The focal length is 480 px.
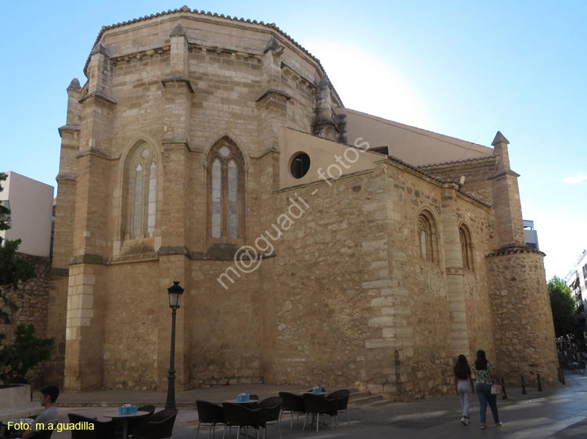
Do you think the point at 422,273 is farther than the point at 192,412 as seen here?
Yes

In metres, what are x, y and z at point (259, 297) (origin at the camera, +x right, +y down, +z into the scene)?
(-1.10, 2.53, 15.49)

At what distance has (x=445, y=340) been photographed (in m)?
14.5

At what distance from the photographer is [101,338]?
1504cm

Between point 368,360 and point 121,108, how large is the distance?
11865mm

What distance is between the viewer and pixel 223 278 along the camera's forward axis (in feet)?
50.4

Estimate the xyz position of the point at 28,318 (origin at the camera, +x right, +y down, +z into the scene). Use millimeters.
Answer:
(-9242, 3467, 16719)

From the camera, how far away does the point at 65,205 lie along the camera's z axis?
18.2m

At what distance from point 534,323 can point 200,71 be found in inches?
588

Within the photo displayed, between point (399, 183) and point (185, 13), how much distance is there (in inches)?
384

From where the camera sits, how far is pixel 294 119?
18.2 meters

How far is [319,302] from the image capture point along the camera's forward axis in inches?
551

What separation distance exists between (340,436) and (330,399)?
755 millimetres

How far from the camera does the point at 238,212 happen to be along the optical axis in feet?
53.8

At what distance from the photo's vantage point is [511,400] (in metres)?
13.5

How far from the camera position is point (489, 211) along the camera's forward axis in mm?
19141

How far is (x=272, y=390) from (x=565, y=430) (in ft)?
23.2

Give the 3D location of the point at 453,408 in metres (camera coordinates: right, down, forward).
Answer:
(3.72, 4.41, 11.15)

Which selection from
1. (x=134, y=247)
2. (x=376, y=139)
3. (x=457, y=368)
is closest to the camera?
(x=457, y=368)

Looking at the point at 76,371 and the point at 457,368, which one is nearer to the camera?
the point at 457,368

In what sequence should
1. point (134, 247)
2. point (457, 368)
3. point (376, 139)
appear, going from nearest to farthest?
point (457, 368) → point (134, 247) → point (376, 139)

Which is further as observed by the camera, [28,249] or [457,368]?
[28,249]

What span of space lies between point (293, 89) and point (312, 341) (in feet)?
32.1
